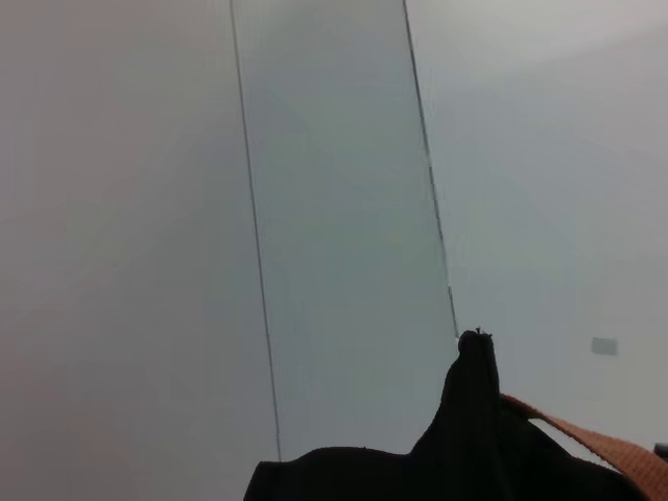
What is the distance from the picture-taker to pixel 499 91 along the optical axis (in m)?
0.916

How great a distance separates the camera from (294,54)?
29.21 inches

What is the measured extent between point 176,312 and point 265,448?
16.0cm

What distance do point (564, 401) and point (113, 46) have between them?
69.2cm

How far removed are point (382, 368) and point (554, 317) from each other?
25.9 cm

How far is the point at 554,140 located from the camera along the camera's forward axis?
34.37 inches

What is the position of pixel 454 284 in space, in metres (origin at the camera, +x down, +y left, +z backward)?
(0.046, -0.188, -0.937)

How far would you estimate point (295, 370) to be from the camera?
649 millimetres

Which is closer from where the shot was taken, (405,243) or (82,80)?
(82,80)

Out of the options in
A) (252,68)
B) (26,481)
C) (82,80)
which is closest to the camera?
(26,481)

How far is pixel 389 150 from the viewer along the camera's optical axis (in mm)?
887

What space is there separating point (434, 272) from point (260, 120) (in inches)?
14.84

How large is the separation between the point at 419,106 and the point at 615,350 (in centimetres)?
44.4

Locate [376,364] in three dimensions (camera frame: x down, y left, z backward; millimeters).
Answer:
(135, -59, -767)

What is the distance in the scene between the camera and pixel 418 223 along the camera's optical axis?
0.911m

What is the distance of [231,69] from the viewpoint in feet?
2.132

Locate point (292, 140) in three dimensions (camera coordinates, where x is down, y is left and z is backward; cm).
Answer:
(-12.7, 3.8, -71.3)

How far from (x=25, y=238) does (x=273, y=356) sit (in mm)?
264

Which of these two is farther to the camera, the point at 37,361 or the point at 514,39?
the point at 514,39

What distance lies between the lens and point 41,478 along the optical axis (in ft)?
1.401

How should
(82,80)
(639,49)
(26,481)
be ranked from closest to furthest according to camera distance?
(26,481) < (82,80) < (639,49)

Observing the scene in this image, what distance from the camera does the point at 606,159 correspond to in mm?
837

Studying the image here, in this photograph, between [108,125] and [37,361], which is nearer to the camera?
[37,361]
